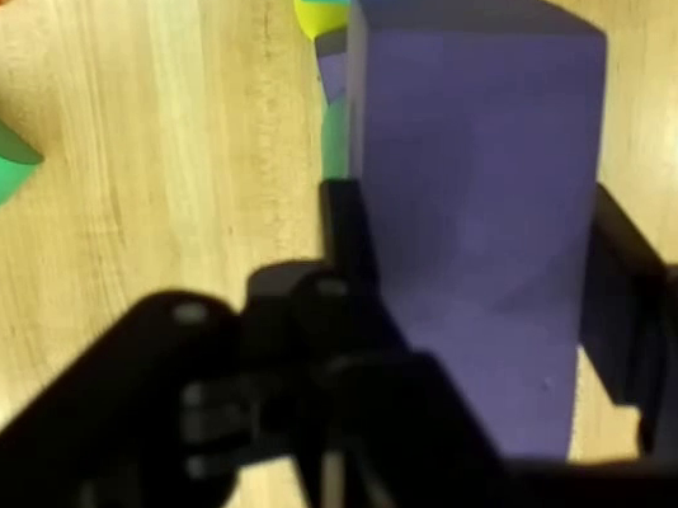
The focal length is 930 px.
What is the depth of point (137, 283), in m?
0.537
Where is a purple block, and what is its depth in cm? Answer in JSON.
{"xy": [472, 62], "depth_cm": 15.2}
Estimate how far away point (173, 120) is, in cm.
51.0
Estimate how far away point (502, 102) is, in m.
0.153
